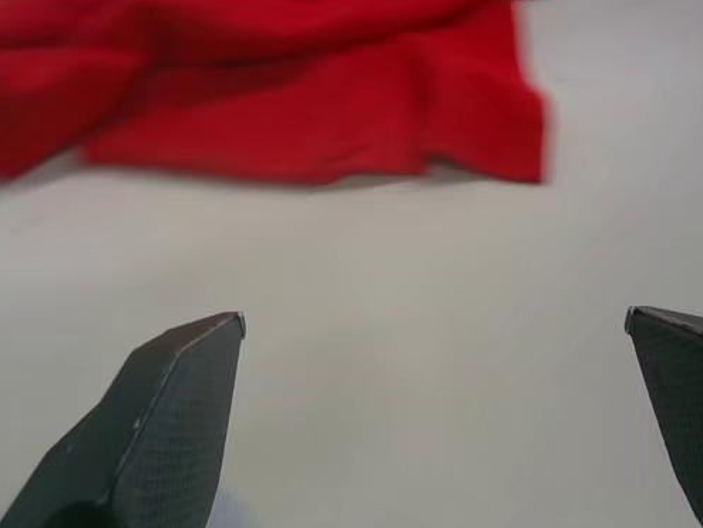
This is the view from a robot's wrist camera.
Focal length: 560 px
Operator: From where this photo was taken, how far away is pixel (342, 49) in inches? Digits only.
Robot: 10.7
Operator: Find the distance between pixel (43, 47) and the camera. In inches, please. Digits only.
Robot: 10.2
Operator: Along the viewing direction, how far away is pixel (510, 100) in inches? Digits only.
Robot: 9.7
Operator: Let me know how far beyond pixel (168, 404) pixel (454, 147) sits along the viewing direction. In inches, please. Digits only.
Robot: 6.5
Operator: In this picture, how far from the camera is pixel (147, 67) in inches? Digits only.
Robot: 10.4
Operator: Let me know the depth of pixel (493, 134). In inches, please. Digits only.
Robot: 9.3
